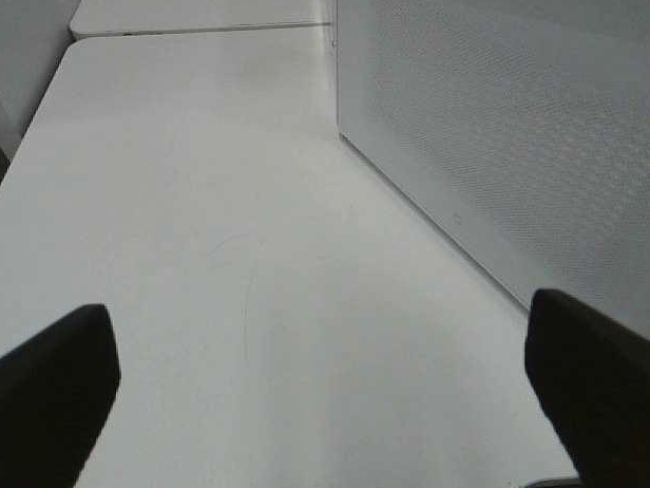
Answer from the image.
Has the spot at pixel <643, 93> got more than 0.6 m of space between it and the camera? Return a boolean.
False
